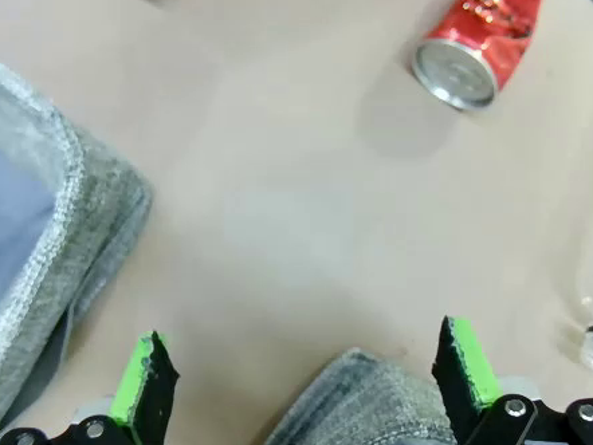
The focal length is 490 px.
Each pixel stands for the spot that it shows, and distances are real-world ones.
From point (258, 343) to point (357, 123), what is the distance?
9.6cm

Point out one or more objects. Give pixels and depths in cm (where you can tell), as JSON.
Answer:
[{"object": "red can", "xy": [484, 19]}, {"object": "tabletop", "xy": [290, 161], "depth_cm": 19.5}]

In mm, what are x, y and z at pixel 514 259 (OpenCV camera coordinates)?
(89, 15, 187)

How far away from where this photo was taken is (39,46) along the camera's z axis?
20.0cm

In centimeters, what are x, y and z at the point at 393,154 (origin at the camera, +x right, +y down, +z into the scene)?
(3.9, -2.7, 19.3)

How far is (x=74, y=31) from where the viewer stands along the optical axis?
201mm

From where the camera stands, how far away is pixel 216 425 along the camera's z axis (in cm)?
18.0

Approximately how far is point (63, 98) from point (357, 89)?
0.129 meters

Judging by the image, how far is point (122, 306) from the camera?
18.7cm

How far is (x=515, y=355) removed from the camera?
7.26 inches

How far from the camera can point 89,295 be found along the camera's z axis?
18.3 cm

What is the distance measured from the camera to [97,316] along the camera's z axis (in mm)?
187

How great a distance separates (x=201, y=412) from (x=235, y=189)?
0.295 feet

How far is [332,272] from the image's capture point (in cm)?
18.9
